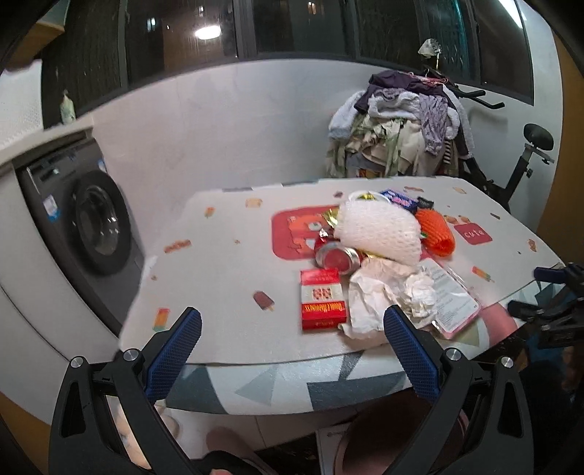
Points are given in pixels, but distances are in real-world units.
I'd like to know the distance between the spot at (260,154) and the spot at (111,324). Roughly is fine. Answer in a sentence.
The 3D distance between the spot at (260,154) and the spot at (111,324) comes to 114 cm.
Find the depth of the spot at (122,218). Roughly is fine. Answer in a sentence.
The z-distance from the camera to the spot at (122,218) is 91 cm.
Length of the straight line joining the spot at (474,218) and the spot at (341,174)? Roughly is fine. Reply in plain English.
Straight-line distance, the spot at (474,218) to the spot at (341,174): 84 cm.
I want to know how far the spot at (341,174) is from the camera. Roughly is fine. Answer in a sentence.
The spot at (341,174) sits 119 cm from the camera.
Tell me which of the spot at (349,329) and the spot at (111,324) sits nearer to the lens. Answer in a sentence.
The nearer to the camera, of the spot at (349,329) and the spot at (111,324), is the spot at (349,329).
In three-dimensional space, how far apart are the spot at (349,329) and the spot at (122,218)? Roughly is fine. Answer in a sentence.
The spot at (349,329) and the spot at (122,218) sit about 117 cm from each other.
